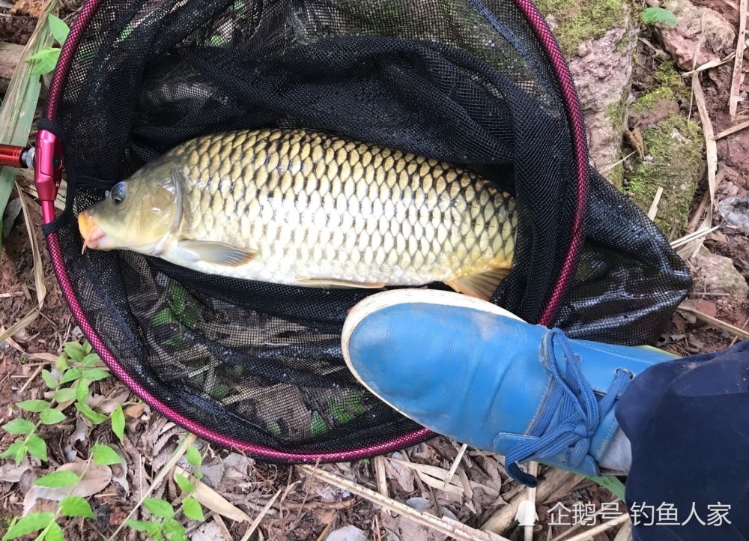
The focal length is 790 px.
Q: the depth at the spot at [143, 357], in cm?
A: about 64.8cm
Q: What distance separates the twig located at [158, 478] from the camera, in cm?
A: about 67.9cm
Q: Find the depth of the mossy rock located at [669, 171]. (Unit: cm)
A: about 70.1cm
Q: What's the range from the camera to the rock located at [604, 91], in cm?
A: about 67.5cm
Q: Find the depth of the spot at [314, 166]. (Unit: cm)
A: about 62.5cm
